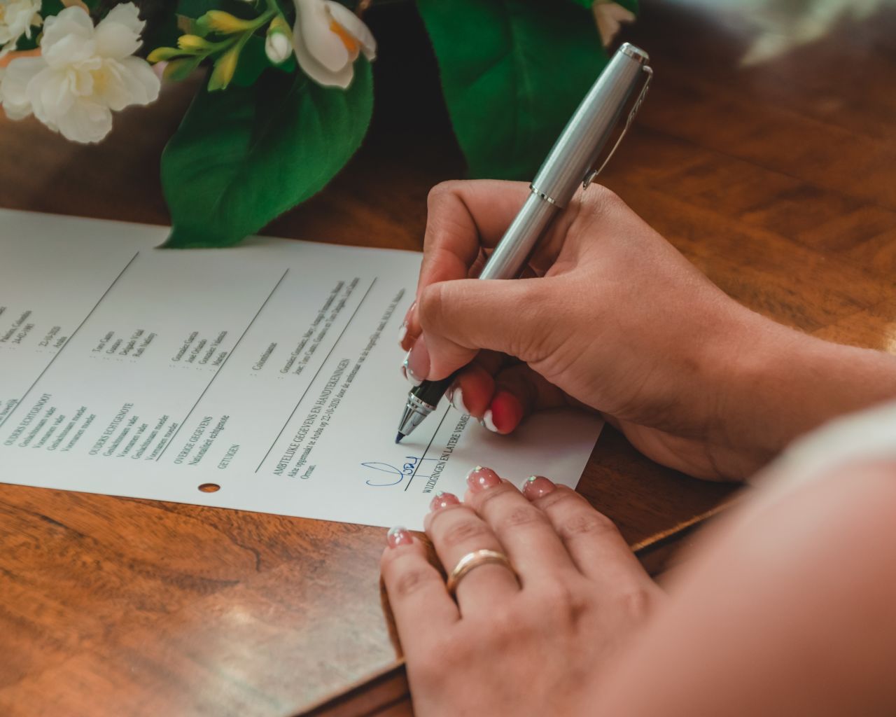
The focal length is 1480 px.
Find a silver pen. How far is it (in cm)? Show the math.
Location: (554, 190)
Edge pixels: (395, 440), (642, 50)
Size in the image = √((642 − 395)² + (440 − 50)²) = 462 px
True size ≈ 13.5 cm
Distance from the camera = focal length × true size ÷ size in the image = 1480 × 13.5 ÷ 462 = 43.2 cm
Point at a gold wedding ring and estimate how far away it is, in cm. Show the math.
Location: (474, 564)
Edge pixels: (445, 583), (504, 554)
Size in the image = √((504 − 445)² + (583 − 554)²) = 66 px
True size ≈ 1.7 cm
Distance from the camera = focal length × true size ÷ size in the image = 1480 × 1.7 ÷ 66 = 38.1 cm
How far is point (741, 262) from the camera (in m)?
0.494
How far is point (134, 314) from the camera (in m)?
0.493
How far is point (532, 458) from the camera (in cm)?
42.9
